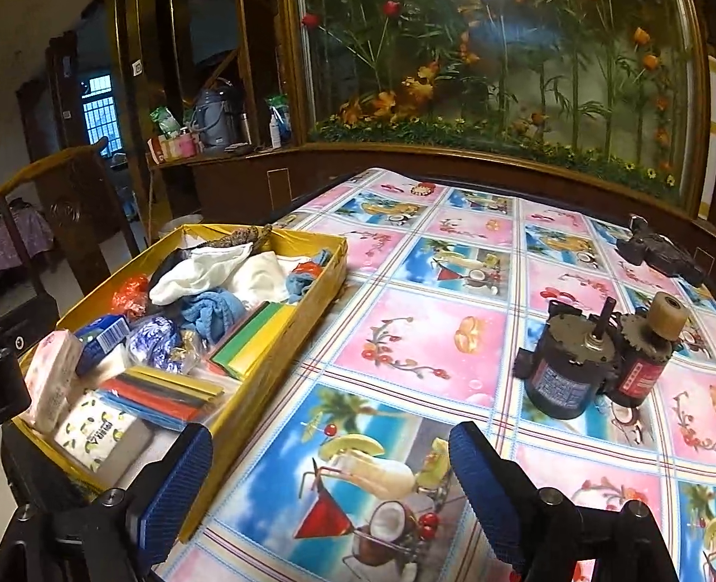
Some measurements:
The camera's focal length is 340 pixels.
In camera coordinates, the patterned tablecloth seen at x=437, y=342 has a depth of 30.9 centimetres.
The camera sees the spot at x=585, y=217 at a depth of 64.7 centimetres.
As for the spot at x=340, y=432 and the spot at x=148, y=175, the farther away is the spot at x=148, y=175.
Looking at the spot at x=244, y=167 and the spot at x=523, y=163, the one further back is the spot at x=244, y=167.
The distance from the camera to the spot at x=579, y=178 minus the distance to the spot at x=396, y=296 comes out to 75.6 centimetres.
A straight line from the patterned tablecloth seen at x=437, y=342 to the spot at x=340, y=432 would be 12.8 centimetres long.
Straight-line distance, the spot at x=523, y=163 to the spot at x=585, y=217: 67.8 centimetres.
